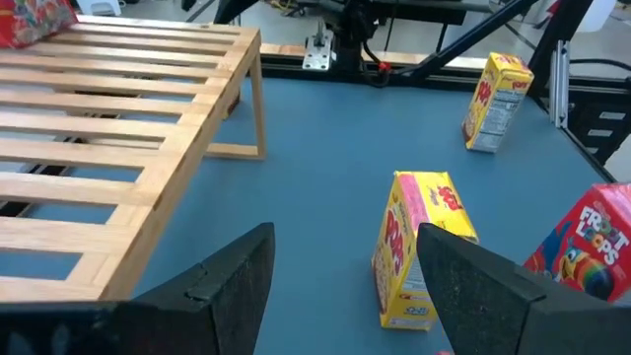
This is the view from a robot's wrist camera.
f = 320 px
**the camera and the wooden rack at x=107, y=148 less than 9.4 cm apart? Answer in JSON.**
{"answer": false}

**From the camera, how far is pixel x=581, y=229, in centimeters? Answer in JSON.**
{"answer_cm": 25.6}

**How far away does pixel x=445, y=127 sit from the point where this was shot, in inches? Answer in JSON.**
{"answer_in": 20.6}

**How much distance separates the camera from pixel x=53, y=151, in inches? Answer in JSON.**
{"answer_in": 6.7}

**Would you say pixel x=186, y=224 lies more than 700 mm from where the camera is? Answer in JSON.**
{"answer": false}

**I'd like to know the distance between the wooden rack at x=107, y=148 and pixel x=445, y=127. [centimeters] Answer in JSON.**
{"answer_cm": 48.1}

